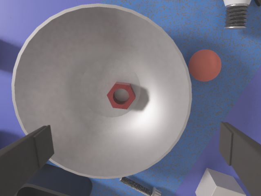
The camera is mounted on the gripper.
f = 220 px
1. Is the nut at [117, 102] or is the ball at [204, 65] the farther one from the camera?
The nut
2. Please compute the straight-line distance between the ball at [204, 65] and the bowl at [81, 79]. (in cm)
Roughly 15.9 cm
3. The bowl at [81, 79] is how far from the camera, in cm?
Roughly 29.4 cm
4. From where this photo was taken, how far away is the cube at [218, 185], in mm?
Roughly 280 mm
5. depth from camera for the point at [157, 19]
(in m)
Roughly 0.275 m
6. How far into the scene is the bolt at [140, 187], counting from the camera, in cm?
Roughly 31.5 cm
